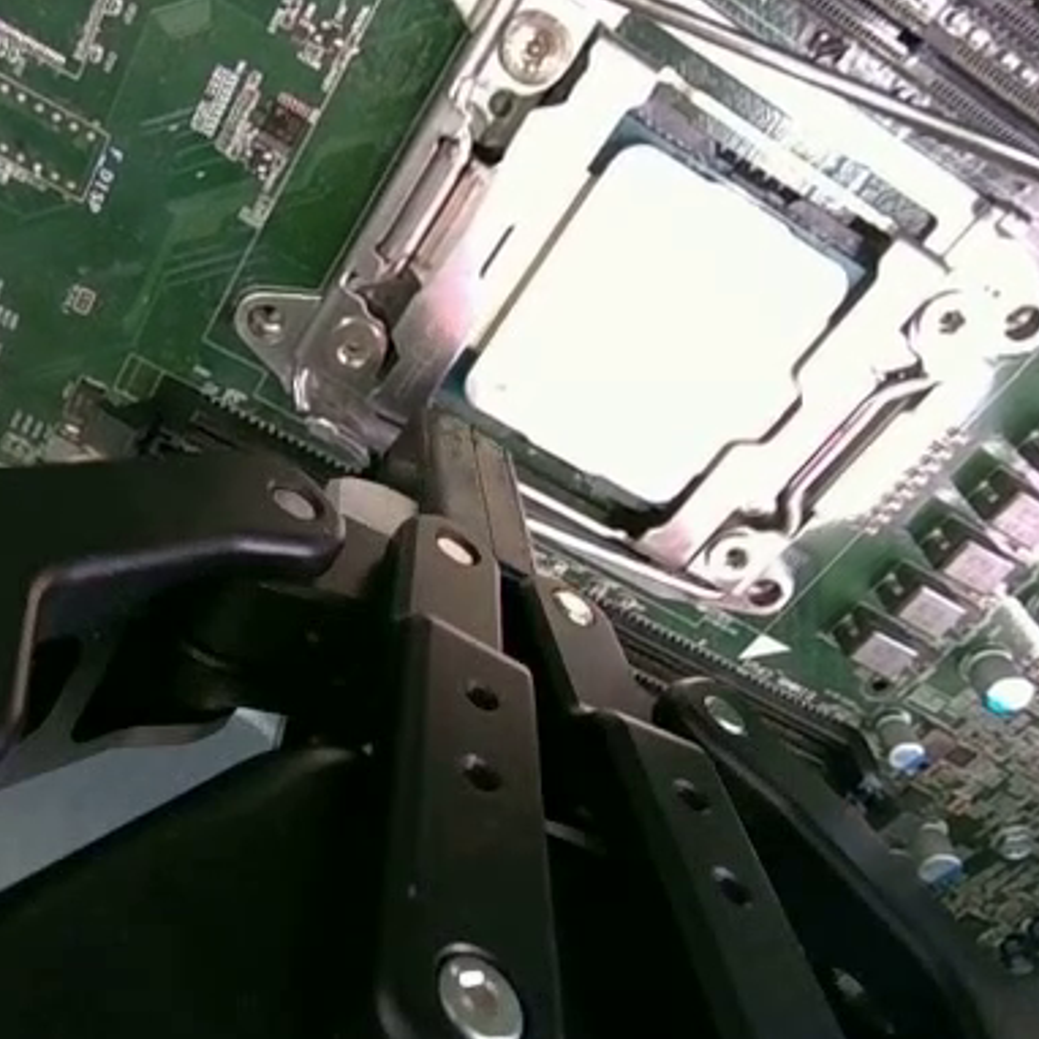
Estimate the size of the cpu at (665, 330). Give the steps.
Real span ≈ 4.3 cm
Endpoints: (575, 466), (750, 204)
Span in pixels = √((750 − 575)² + (466 − 204)²) = 315 px
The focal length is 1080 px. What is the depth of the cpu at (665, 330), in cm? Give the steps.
Distance from the camera = focal length × real span ÷ span in pixels = 1080 × 4.3 ÷ 315 = 14.7 cm
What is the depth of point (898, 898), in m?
0.10
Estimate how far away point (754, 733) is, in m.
0.12
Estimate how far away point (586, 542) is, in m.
0.17
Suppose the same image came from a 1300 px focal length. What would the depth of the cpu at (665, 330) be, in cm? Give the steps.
Distance from the camera = focal length × real span ÷ span in pixels = 1300 × 4.3 ÷ 315 = 17.7 cm
